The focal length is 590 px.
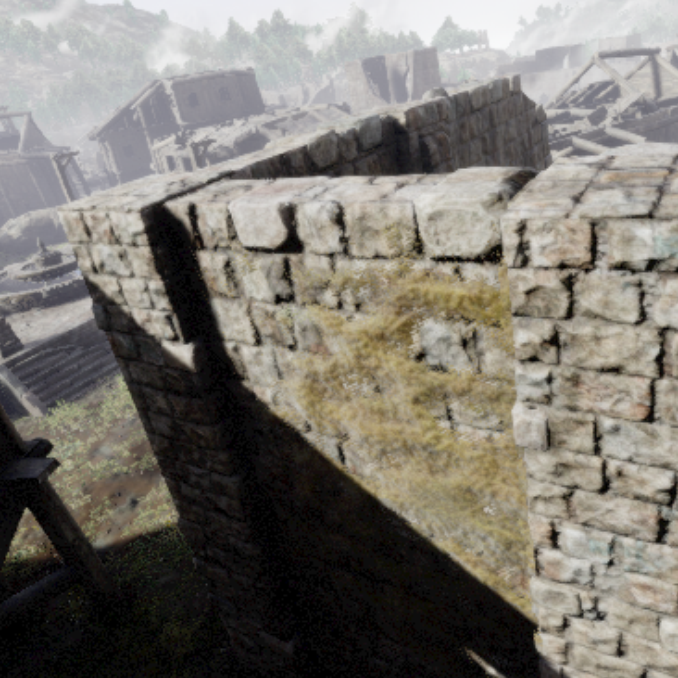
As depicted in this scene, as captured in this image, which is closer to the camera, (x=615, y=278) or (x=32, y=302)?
(x=615, y=278)

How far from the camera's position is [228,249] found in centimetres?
544

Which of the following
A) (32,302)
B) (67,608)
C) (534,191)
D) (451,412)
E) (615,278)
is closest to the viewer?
(615,278)

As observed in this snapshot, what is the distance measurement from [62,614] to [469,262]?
464 inches

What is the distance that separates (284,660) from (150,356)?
4.58 meters

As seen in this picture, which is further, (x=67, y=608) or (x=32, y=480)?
(x=67, y=608)

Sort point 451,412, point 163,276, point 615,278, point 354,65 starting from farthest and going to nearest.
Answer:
point 354,65
point 163,276
point 451,412
point 615,278

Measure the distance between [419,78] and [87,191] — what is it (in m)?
30.5

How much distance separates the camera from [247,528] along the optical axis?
23.2 ft

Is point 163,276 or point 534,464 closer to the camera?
point 534,464

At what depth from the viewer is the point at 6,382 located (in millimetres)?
19914

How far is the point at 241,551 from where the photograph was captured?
740cm

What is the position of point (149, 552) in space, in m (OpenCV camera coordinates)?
(-3.97, 4.54, 13.52)

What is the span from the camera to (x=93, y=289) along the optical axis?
6515 millimetres

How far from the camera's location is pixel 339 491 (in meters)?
6.15

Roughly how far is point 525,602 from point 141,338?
14.9ft

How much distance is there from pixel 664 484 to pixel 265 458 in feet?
13.8

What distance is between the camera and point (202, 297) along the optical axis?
598 cm

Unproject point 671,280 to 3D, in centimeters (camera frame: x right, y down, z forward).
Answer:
(182, -32, 303)

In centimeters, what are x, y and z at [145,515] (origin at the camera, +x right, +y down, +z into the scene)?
(-447, 414, 1491)

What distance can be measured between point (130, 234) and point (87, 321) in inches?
704

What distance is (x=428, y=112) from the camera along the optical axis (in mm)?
9431

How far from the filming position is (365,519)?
20.1ft
